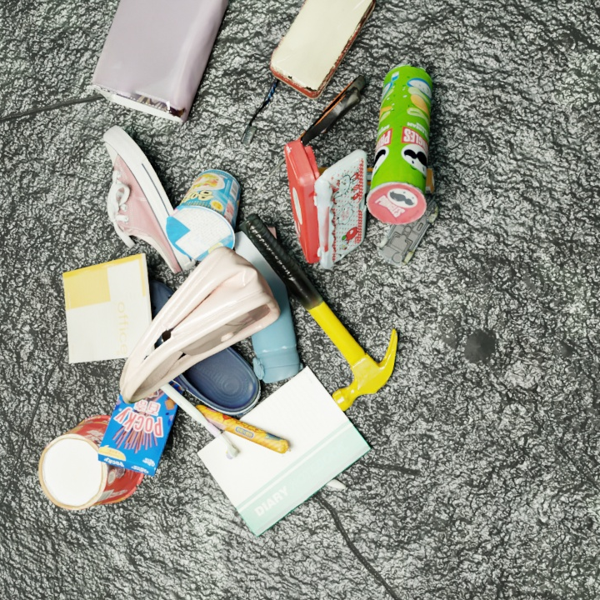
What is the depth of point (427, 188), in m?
1.040
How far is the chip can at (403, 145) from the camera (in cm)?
98.7
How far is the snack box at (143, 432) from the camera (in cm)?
110.1
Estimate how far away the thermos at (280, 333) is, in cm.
109.4
